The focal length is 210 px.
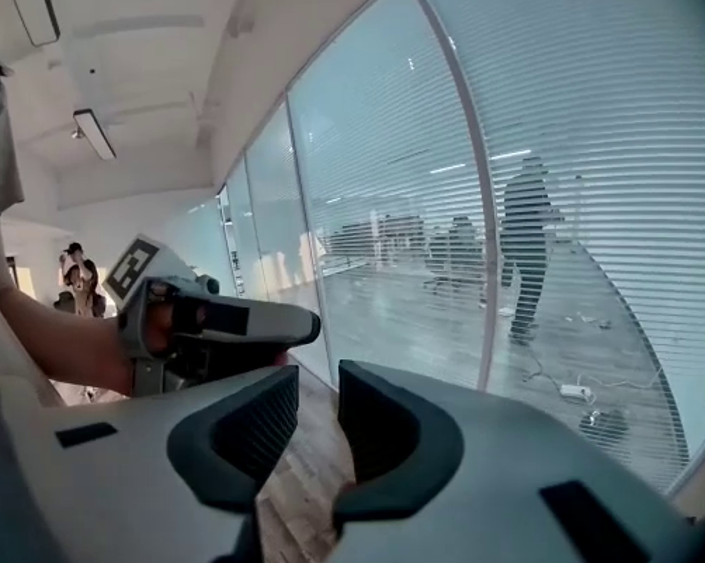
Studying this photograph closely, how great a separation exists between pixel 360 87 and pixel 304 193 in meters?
0.782

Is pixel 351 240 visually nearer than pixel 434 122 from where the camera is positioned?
No

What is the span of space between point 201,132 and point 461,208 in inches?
168.38

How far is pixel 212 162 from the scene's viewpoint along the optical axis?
10.408 ft

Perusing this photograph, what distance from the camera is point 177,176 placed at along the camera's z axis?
283.5 cm

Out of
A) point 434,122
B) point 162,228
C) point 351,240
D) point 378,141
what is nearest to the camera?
point 434,122

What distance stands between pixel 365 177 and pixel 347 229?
0.316m

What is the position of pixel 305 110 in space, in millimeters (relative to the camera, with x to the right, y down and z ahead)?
(-281, -1160, 1148)

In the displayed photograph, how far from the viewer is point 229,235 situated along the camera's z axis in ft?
11.763

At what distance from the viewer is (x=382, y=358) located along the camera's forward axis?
4.221ft

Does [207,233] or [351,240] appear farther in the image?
[207,233]

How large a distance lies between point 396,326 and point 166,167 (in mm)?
4539

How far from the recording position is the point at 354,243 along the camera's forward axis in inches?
47.41

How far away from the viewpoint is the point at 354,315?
137.2 centimetres

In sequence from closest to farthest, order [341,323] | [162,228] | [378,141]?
[378,141], [341,323], [162,228]

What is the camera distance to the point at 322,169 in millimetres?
1210

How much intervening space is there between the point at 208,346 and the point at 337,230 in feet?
3.909

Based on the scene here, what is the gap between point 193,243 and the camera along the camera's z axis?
10.657 feet

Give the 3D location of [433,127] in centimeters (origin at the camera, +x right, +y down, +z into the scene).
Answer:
(34.1, -59.3, 70.5)

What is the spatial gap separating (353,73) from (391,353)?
1.557 metres

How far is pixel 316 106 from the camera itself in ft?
3.520

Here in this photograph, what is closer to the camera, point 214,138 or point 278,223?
point 278,223

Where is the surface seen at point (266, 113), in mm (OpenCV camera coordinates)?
(-718, -1493, 1433)
